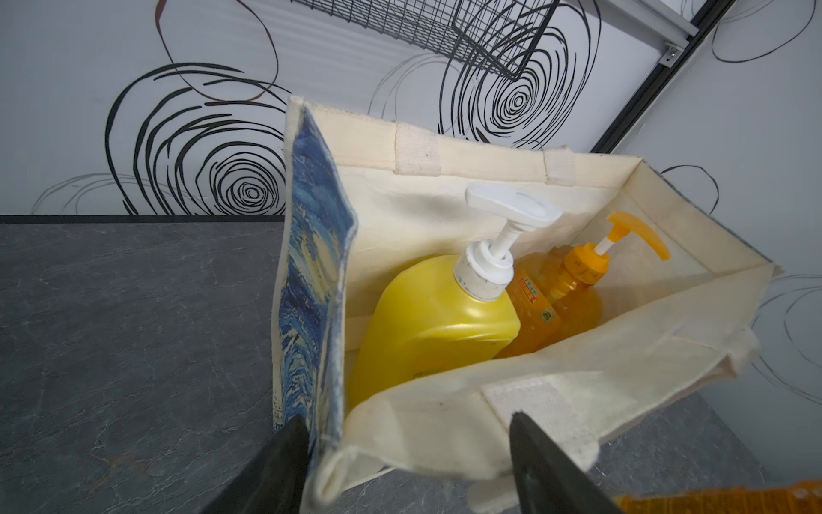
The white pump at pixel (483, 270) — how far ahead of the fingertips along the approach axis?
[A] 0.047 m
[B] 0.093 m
B
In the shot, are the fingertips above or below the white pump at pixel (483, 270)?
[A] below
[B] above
A
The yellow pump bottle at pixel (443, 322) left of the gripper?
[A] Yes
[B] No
B
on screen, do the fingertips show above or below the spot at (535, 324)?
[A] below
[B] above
A
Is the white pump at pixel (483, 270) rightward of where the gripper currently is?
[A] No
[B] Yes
B
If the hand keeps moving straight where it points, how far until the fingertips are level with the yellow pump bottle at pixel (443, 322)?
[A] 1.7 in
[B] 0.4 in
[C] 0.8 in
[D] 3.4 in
D
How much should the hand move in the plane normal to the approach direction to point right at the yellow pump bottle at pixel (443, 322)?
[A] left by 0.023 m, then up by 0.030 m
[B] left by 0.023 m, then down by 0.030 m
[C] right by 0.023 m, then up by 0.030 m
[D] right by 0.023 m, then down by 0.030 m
D
